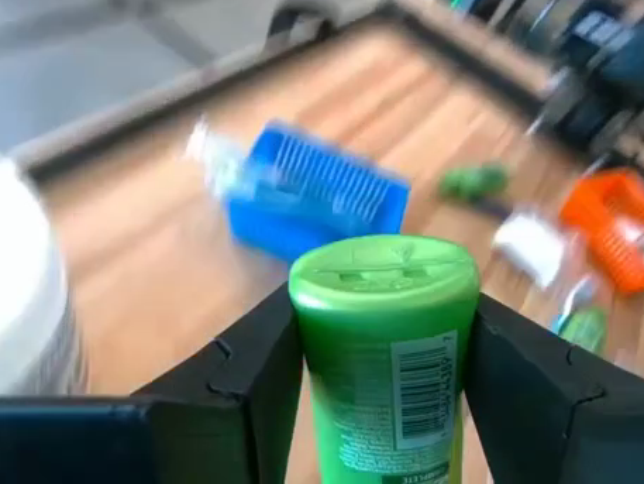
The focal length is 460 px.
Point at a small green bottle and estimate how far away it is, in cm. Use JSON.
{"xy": [384, 350], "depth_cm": 8.3}
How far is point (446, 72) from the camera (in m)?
0.73
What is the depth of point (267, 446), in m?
0.07
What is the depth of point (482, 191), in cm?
55.8
